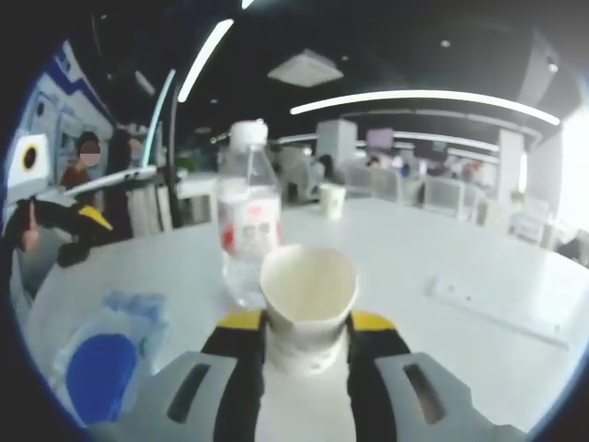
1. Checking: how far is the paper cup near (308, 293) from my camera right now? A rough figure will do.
94mm
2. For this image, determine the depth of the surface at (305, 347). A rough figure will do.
90mm
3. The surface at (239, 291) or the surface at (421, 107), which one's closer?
the surface at (239, 291)
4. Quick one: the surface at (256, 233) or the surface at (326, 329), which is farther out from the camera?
the surface at (256, 233)
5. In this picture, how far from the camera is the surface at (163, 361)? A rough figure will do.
99mm
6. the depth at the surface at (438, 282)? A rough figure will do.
224mm
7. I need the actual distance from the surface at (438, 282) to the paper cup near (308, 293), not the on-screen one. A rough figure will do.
236mm
